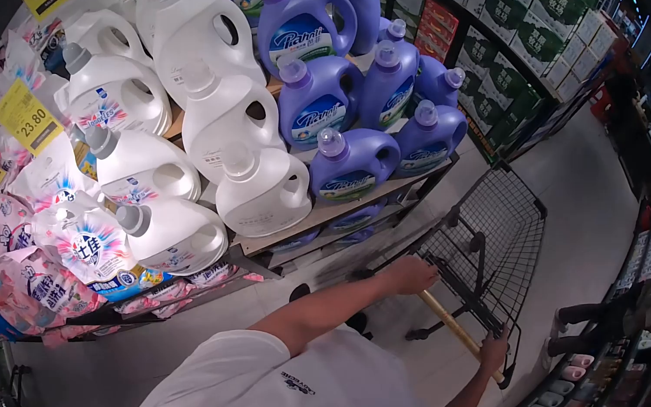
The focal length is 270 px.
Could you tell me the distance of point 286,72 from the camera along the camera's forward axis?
1.569 feet

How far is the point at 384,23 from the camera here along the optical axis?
0.703 m

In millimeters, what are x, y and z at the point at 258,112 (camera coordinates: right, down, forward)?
(-147, -206, 566)

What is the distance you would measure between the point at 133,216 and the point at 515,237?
1.545 metres

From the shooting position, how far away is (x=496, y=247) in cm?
116.6

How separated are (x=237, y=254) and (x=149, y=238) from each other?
0.999ft

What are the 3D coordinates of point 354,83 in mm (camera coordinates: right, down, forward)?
(78, -300, 621)

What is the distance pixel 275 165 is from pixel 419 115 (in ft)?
1.155

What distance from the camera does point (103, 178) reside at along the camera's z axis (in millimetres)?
420

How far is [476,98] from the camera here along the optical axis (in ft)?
5.598

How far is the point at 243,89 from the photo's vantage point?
433 millimetres

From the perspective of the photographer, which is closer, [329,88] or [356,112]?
[329,88]

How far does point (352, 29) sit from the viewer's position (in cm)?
54.9

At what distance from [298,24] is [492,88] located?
1663mm

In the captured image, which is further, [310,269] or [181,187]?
[310,269]

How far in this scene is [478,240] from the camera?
4.861ft

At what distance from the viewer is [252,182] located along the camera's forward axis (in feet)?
1.510

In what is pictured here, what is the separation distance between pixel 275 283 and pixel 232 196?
1.121 meters

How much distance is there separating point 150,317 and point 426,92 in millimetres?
1771

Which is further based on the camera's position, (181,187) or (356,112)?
(356,112)

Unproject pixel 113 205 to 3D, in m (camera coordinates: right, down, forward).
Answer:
(-0.534, 0.003, 0.524)
